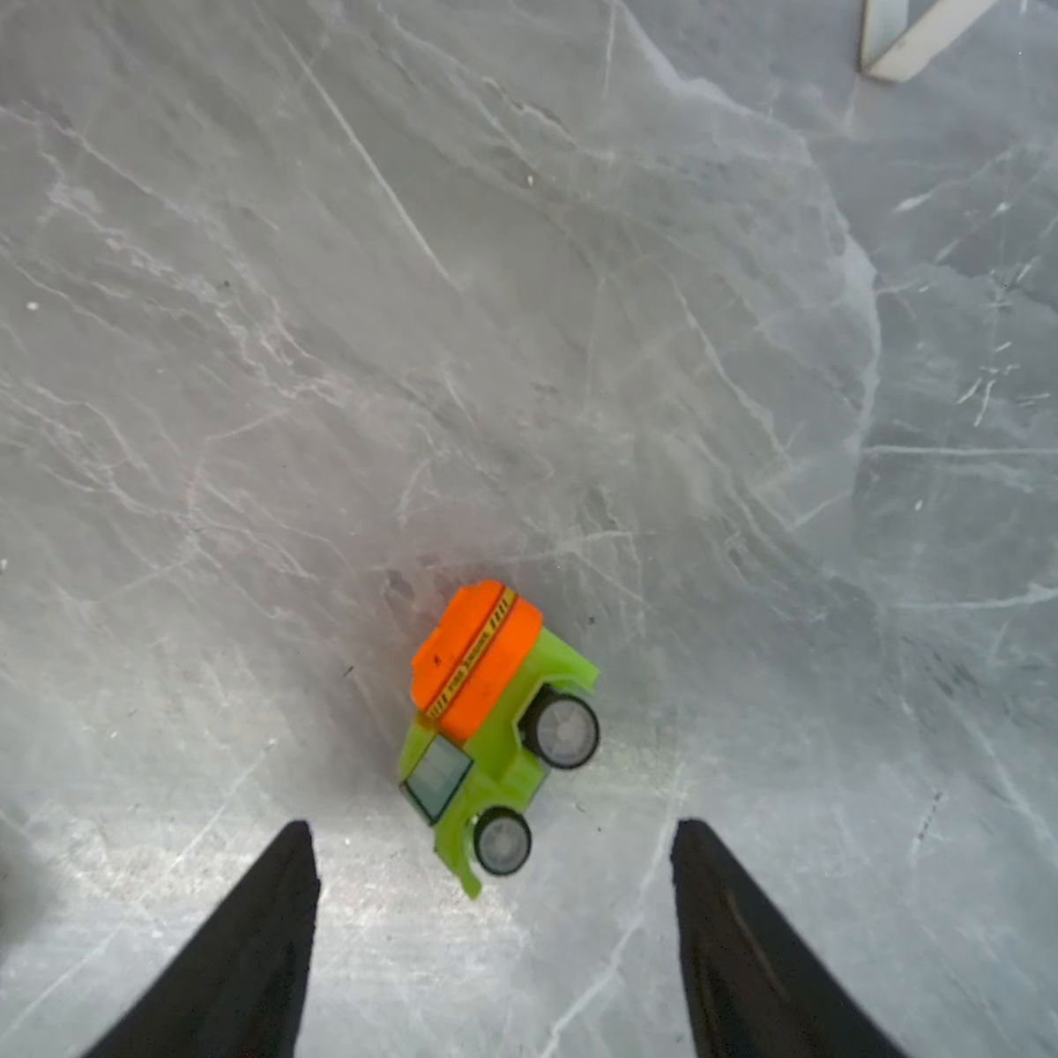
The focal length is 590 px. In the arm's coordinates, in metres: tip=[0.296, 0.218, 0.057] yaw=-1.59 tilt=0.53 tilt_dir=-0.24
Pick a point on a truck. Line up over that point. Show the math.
Truck: pixel (498, 732)
Going straight down, the gripper lands at: (487, 803)
Offset right in the image ~ 0.003 m
Offset up in the image ~ 0.012 m
Image right, in the arm's axes = (cos(yaw), sin(yaw)) = (cos(-1.59), sin(-1.59)) = (-0.019, -1.000)
Image up, in the arm's axes = (-sin(yaw), cos(yaw)) = (1.000, -0.019)
Move = offset right * image right + offset up * image up = 0.003 * (-0.019, -1.000) + 0.012 * (1.000, -0.019) = (0.012, -0.003) m
Goal = tip + move = (0.296, 0.218) + (0.012, -0.003) = (0.308, 0.215) m
Distance to move = sqrt(0.012**2 + (-0.003)**2) = 0.012 m
Lined up before moving (within 0.02 m)? 0.012 < 0.02, so yes
